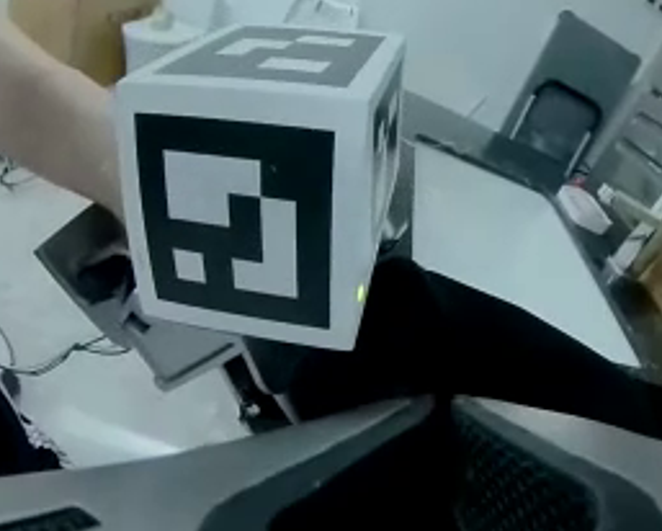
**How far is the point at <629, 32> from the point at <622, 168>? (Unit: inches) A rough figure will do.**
roughly 68 inches

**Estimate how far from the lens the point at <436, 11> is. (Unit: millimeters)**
roughly 1898 millimeters

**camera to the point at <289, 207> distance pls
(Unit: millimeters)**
roughly 85 millimeters

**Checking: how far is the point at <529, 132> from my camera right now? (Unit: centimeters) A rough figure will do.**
roughly 216 centimeters

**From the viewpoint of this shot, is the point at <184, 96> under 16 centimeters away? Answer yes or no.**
yes

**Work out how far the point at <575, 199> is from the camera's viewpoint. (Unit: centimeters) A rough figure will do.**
roughly 62 centimeters

